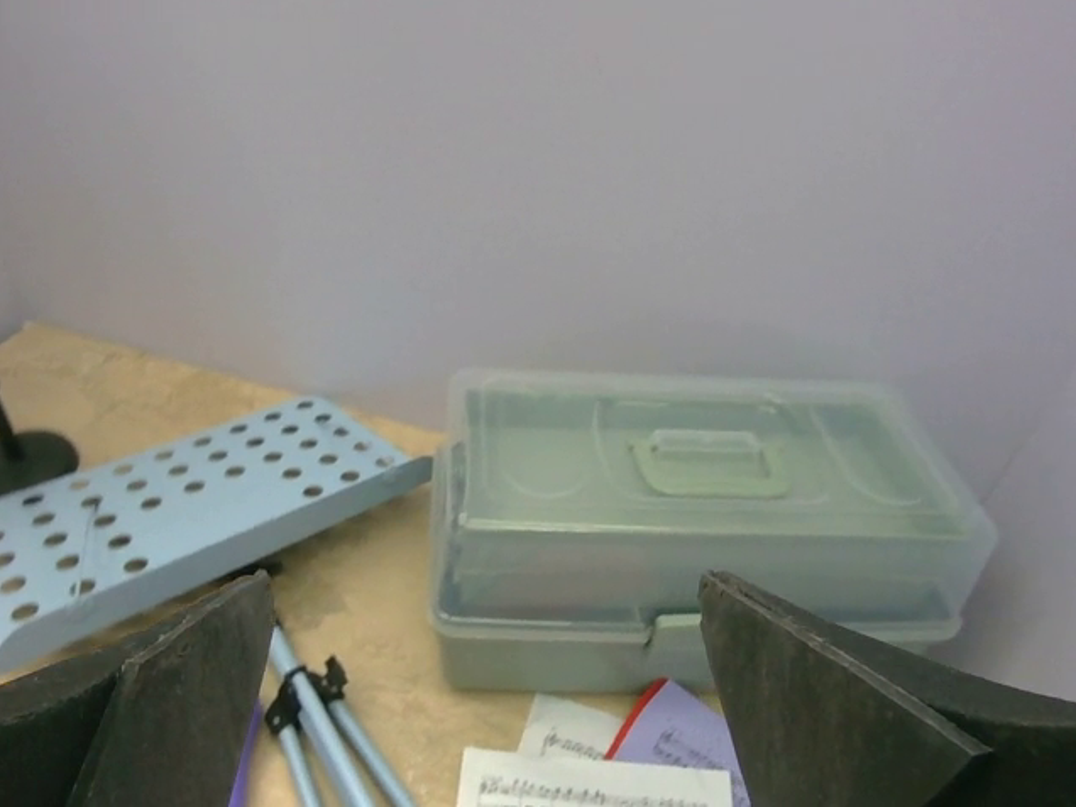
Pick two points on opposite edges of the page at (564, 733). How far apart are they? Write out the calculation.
Real size ≈ 6.7 cm
Edge pixels: (528, 721), (607, 747)
Apparent size = √((607 − 528)² + (747 − 721)²) = 83 px
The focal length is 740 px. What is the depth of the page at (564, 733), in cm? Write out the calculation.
Depth = focal length × real size ÷ apparent size = 740 × 6.7 ÷ 83 = 59.7 cm
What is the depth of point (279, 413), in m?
0.875
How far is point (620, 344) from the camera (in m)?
0.741
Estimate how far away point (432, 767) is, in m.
0.576
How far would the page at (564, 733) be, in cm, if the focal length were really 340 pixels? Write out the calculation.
Depth = focal length × real size ÷ apparent size = 340 × 6.7 ÷ 83 = 27.4 cm
